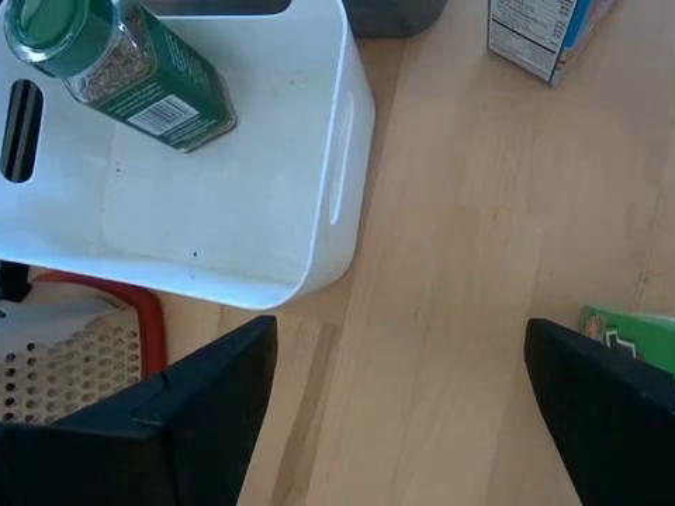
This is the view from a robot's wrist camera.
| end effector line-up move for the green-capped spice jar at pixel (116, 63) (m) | 0.12 to the left, 0.07 up |
